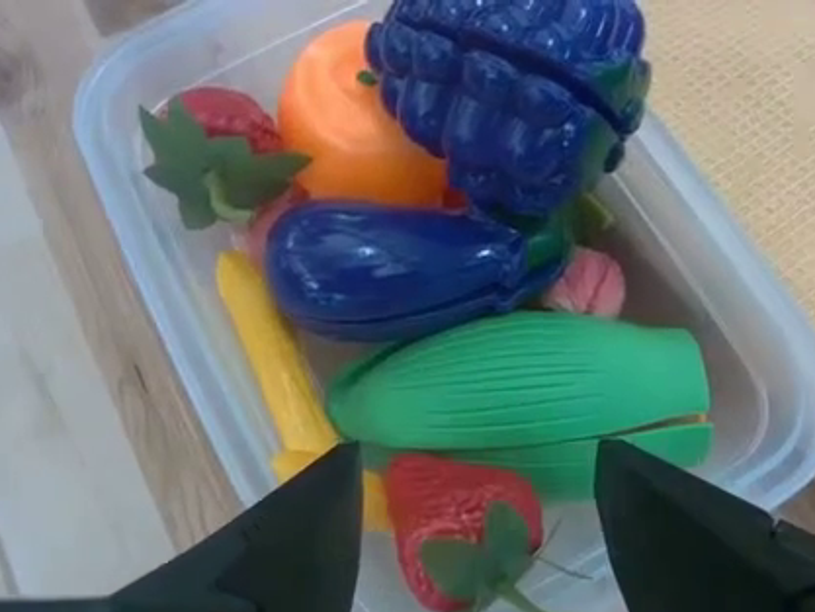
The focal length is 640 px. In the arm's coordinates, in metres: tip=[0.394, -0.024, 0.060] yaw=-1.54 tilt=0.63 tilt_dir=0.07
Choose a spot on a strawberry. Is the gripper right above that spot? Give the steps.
Strawberry: pixel (464, 507)
Going straight down, the gripper lands at: (476, 474)
Offset right in the image ≈ -0.003 m
Offset up in the image ≈ -0.007 m
Image right, in the arm's axes = (cos(yaw), sin(yaw)) = (cos(-1.54), sin(-1.54)) = (0.031, -1.000)
Image up, in the arm's axes = (-sin(yaw), cos(yaw)) = (1.000, 0.031)
Move = offset right × image right + offset up × image up = -0.003 × (0.031, -1.000) + (-0.007) × (1.000, 0.031) = (-0.007, 0.003) m
Target = tip + move = (0.394, -0.024) + (-0.007, 0.003) = (0.387, -0.021) m
Length of the move = √((-0.007)² + 0.003²) = 0.008 m
Lined up (within 0.02 m)? 0.008 < 0.02, so yes
